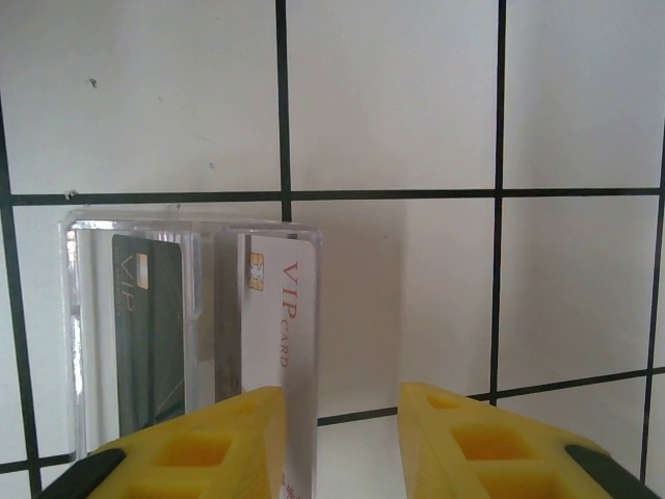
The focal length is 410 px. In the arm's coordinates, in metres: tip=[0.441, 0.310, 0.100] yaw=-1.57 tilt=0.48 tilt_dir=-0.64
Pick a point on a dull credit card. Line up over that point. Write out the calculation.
Dull credit card: pixel (137, 322)
Where the gripper would land: (281, 321)
Error right in the image: about -0.055 m
Error up in the image: about 0.005 m
Image right, in the arm's axes = (cos(yaw), sin(yaw)) = (cos(-1.57), sin(-1.57)) = (0.001, -1.000)
Image up, in the arm's axes = (-sin(yaw), cos(yaw)) = (1.000, 0.001)
Move = error right * image right + error up * image up = -0.055 * (0.001, -1.000) + 0.005 * (1.000, 0.001) = (0.005, 0.055) m
New position = tip + move = (0.441, 0.310) + (0.005, 0.055) = (0.446, 0.365) m
Length of the move = sqrt(0.005^2 + 0.055^2) = 0.055 m
Lined up before moving (within 0.02 m)? 0.055 >= 0.02, so no
